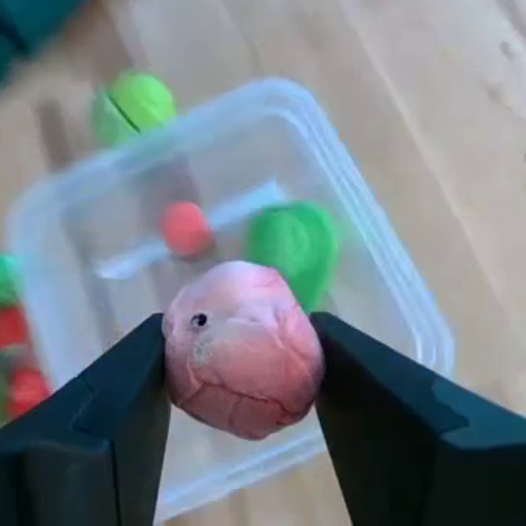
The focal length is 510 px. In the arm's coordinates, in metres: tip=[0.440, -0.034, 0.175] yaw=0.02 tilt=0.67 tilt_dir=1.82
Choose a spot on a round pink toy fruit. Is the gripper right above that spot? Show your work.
Round pink toy fruit: at (242, 366)
Going straight down, the gripper lands at: (247, 333)
Gap right in the picture ≈ 0.001 m
Gap up in the picture ≈ -0.008 m
Picture right, in the arm's axes = (cos(yaw), sin(yaw)) = (cos(0.02), sin(0.02)) = (1.000, 0.020)
Picture up, in the arm's axes = (-sin(yaw), cos(yaw)) = (-0.020, 1.000)
Move = gap right × picture right + gap up × picture up = 0.001 × (1.000, 0.020) + (-0.008) × (-0.020, 1.000) = (0.001, -0.008) m
Target = tip + move = (0.440, -0.034) + (0.001, -0.008) = (0.441, -0.042) m
Distance to move = √(0.001² + (-0.008)²) = 0.008 m
Lined up (within 0.02 m)? 0.008 < 0.02, so yes
